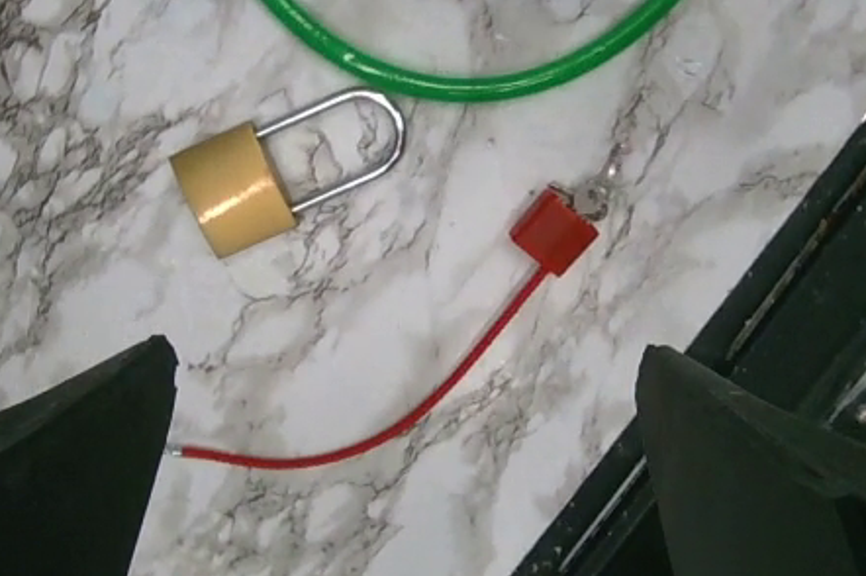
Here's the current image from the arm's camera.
Q: How far to the side of the end effector does the small red plastic lock block lie? Measure in mm. Just the number. Positive means right.
A: 63
Q: How far does the camera sit from the small red plastic lock block? Measure in mm. Just the number.
A: 376
Q: Check: the brass padlock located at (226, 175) lies to the left of the end effector?
A: Yep
Q: Measured only along the gripper's pointing direction, how far away from the fingertips is the brass padlock? Measure in mm. Just the number.
A: 193
